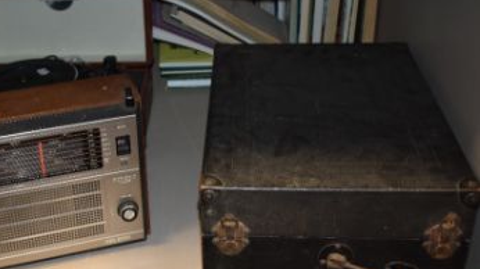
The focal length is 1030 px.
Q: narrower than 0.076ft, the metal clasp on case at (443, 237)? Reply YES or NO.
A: NO
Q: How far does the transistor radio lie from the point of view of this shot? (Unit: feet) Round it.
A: Relative to the camera, the transistor radio sits at a depth of 4ft.
